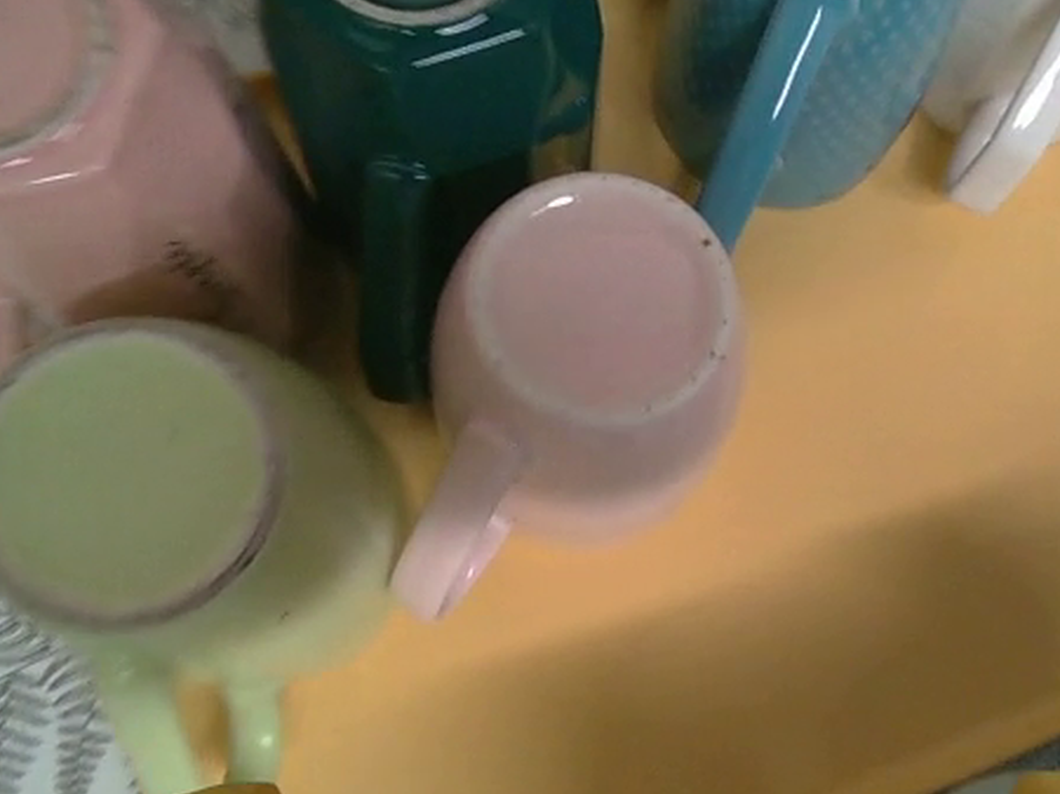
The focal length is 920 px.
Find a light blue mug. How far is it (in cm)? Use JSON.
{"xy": [807, 27], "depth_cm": 21.5}
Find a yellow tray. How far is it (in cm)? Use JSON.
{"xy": [1049, 466], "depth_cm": 29.0}
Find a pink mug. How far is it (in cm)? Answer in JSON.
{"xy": [76, 160], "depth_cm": 16.6}
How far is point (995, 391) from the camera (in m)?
0.293
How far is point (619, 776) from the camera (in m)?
0.262
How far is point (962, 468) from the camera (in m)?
0.288
